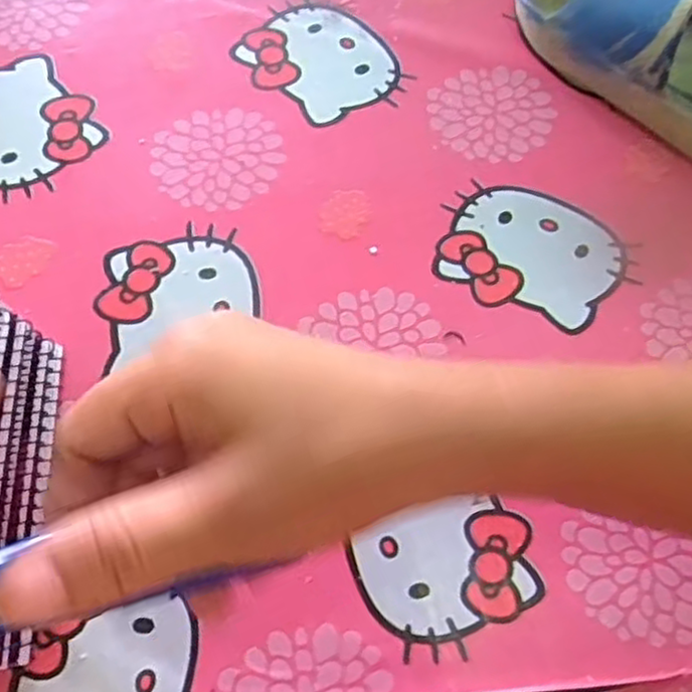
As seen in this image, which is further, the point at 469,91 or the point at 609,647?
the point at 469,91

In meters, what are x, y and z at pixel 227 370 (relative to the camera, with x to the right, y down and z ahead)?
(-0.029, 0.006, 0.177)

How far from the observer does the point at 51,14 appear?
15.83 inches

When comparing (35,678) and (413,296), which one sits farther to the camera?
(413,296)

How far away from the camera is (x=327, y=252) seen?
1.163 feet

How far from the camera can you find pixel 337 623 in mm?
292

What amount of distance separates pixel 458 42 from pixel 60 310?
0.856 feet

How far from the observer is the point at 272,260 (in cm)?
35.1

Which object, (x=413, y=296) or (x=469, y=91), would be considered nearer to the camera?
(x=413, y=296)

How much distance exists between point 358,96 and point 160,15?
0.412 ft

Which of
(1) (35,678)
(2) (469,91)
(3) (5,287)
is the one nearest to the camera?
(1) (35,678)

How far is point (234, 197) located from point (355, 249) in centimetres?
6.7

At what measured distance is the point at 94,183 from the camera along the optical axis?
0.36 metres

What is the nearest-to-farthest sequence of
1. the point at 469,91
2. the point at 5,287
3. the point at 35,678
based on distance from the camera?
the point at 35,678
the point at 5,287
the point at 469,91

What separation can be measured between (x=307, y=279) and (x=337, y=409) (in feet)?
0.60

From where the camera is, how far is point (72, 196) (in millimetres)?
359

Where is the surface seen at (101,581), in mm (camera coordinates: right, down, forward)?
(-55, 53, 165)

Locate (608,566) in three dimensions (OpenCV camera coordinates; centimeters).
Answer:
(10.7, 9.0, 30.4)

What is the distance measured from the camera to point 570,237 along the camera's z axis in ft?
1.18

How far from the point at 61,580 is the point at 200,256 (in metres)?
0.21

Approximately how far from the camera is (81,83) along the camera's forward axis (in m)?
0.38

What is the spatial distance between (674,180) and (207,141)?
23.9 cm

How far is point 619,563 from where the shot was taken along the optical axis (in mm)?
305
